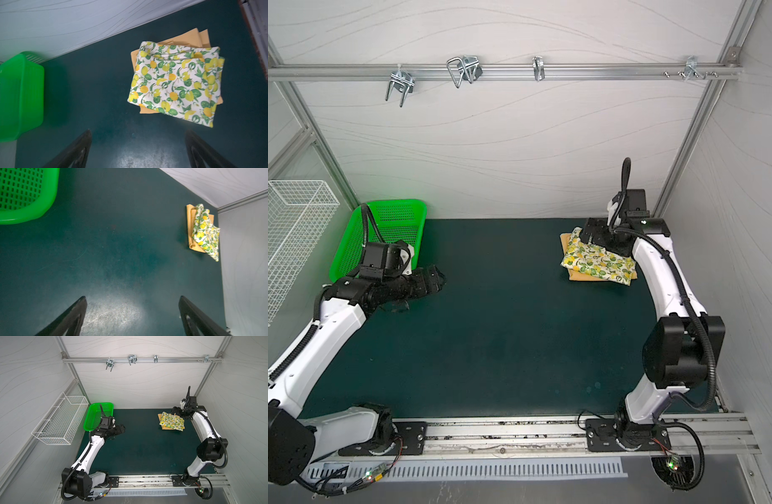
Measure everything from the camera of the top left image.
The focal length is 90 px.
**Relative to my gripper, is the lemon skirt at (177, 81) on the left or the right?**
right

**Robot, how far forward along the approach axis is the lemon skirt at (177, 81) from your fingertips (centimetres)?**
18.1

